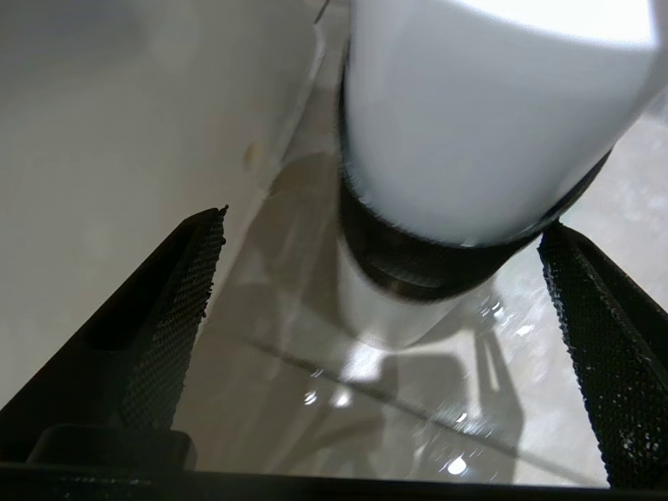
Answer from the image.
What's the depth to pixel <476, 380>?
Options: 13.7 centimetres | 51.1 centimetres | 26.5 centimetres | 7.1 centimetres
26.5 centimetres
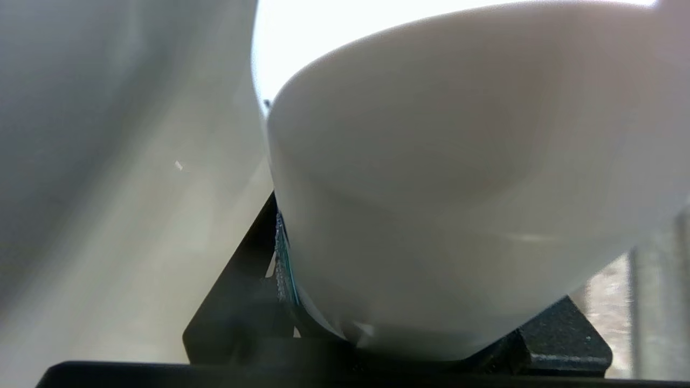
What's the depth to pixel <632, 269>?
Options: 36.8 centimetres | 74.3 centimetres | 52.3 centimetres
36.8 centimetres
